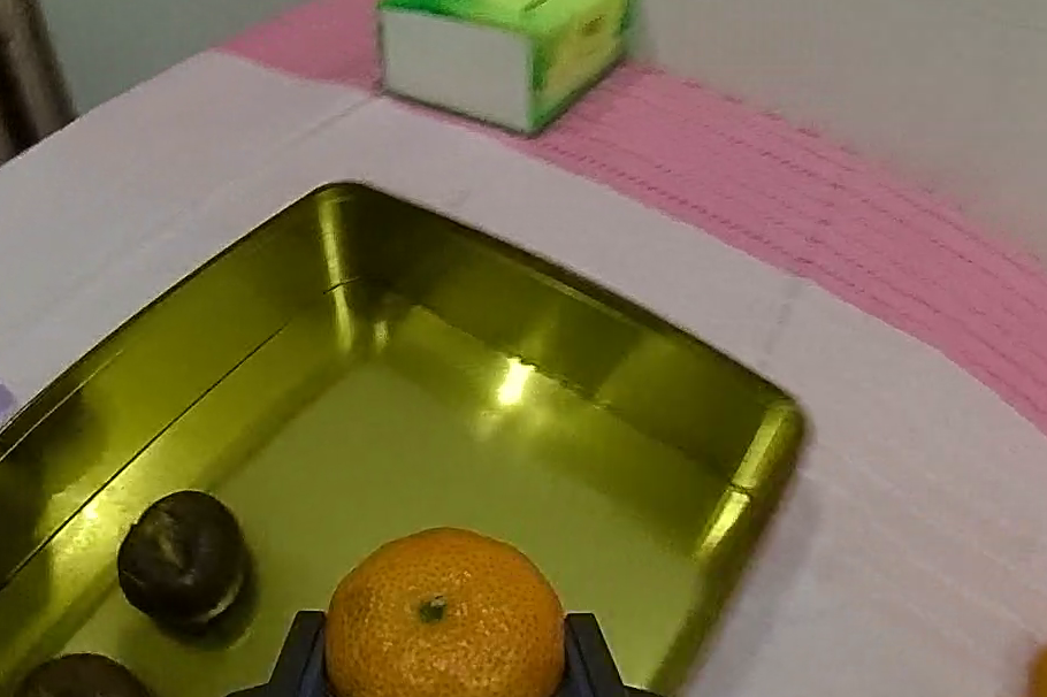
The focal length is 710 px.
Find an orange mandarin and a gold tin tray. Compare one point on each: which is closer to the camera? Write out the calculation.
Orange mandarin: at (445, 641), depth ≈ 9.8 cm
Gold tin tray: at (552, 339), depth ≈ 22.5 cm
Depths: 9.8 < 22.5
Closer: orange mandarin
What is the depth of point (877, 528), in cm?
20.5
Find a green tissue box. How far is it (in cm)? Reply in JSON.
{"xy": [506, 40], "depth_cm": 29.9}
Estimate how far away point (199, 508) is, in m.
0.188
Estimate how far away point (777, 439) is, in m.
0.180
